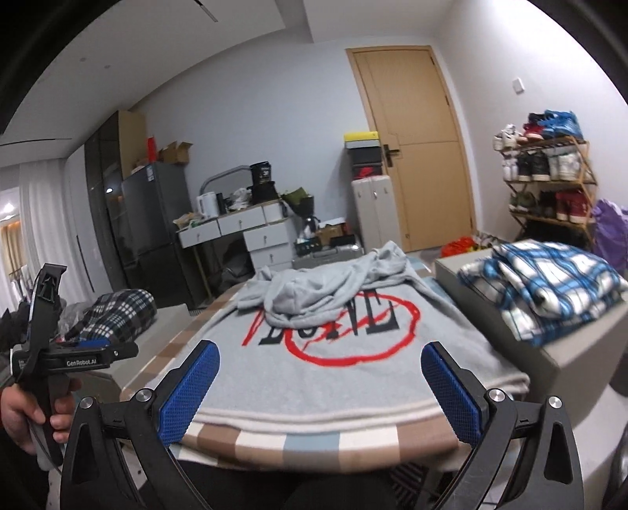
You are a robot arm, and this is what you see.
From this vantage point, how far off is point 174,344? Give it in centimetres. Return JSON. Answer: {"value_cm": 46}
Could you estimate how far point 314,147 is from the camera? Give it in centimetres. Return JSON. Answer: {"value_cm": 182}
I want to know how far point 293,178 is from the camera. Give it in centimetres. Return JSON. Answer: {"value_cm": 190}
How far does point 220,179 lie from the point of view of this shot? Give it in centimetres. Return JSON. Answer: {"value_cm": 189}
